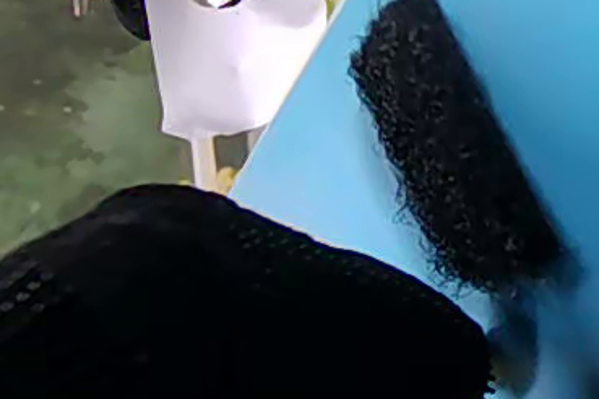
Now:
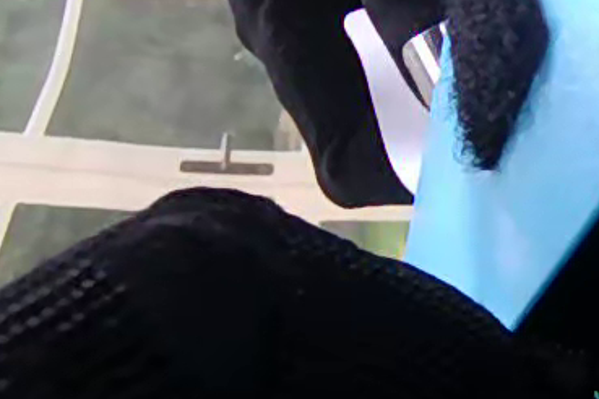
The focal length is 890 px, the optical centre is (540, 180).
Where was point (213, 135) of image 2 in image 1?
out of view
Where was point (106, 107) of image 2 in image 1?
out of view
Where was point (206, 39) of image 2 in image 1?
out of view
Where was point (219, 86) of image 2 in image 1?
out of view
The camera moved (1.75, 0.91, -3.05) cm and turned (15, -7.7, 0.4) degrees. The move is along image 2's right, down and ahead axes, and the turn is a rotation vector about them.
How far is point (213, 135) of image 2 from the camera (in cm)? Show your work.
Match in image 1: out of view, so can't triangulate
Estimated depth ≈ 72.3 cm
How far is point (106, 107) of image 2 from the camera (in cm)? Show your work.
Match in image 1: out of view, so can't triangulate
Estimated depth ≈ 71.2 cm
